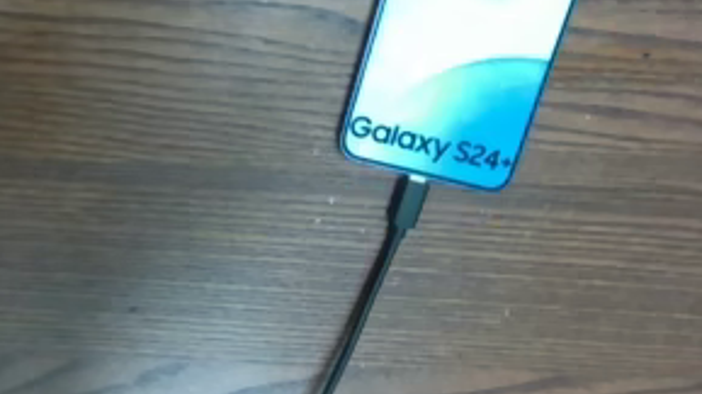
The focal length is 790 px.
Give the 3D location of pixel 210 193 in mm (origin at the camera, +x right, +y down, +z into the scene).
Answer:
(-61, -2, 334)

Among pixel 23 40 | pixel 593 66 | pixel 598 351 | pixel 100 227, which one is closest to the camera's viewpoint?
pixel 23 40

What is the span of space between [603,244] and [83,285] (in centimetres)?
23.2

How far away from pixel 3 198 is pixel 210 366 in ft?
0.392

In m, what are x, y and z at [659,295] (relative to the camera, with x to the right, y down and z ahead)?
(0.137, 0.046, 0.392)

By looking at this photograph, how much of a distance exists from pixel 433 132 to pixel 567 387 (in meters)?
0.146

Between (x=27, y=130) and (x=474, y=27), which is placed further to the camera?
(x=474, y=27)

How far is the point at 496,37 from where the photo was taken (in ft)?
1.103

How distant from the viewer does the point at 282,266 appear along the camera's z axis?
0.350m

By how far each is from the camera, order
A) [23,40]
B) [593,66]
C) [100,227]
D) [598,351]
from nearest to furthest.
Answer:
[23,40] → [100,227] → [593,66] → [598,351]

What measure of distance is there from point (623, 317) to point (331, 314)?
0.135m

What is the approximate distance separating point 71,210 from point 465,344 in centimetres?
18.9

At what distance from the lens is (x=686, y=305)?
1.300 feet

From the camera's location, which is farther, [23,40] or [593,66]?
[593,66]

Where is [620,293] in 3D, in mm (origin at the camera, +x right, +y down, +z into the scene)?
(119, 44, 387)

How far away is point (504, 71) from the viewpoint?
0.340 metres

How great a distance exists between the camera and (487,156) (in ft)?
1.138

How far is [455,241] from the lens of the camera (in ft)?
1.194

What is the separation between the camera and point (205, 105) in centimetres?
32.4

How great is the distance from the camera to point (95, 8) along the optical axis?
0.305 m

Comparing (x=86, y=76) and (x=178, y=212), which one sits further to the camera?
(x=178, y=212)

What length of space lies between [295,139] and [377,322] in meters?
0.093

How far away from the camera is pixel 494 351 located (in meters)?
0.382
